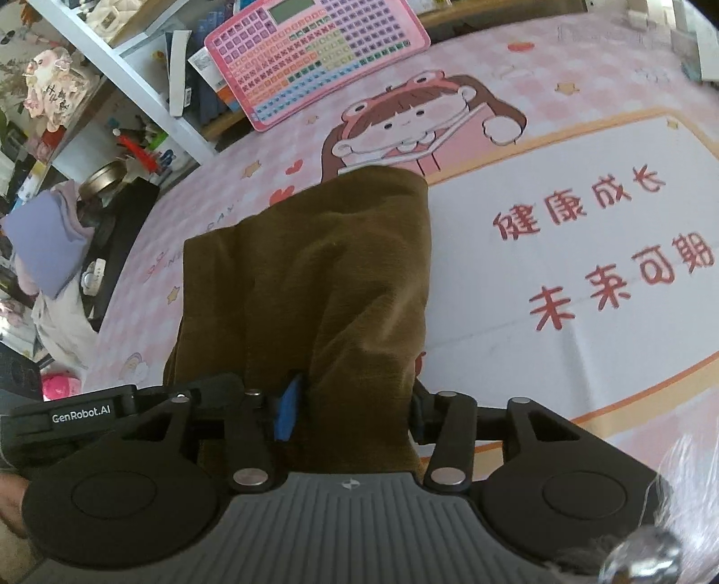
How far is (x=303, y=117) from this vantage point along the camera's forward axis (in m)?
0.443

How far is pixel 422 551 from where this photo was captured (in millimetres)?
39

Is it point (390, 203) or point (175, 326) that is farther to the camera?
point (175, 326)

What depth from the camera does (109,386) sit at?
14.49 inches

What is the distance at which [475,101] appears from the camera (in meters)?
0.272

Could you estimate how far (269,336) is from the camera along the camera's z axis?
146 millimetres

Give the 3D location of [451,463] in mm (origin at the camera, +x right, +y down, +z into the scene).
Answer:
(21, 33, 60)

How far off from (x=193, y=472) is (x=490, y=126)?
307 mm

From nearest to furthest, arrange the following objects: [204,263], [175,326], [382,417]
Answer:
[382,417], [204,263], [175,326]

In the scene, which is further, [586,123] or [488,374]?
[586,123]

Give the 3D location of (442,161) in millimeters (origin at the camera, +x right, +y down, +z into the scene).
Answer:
(78, -113, 251)

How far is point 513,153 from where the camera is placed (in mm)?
218

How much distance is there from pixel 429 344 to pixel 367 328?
7.3 cm

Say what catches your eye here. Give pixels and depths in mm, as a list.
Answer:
- pink keyboard toy [315,54]: 412 mm

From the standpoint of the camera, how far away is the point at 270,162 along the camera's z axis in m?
0.412

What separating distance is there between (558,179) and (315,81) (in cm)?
40.3

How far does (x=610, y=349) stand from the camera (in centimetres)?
12.8

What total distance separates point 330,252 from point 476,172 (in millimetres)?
149
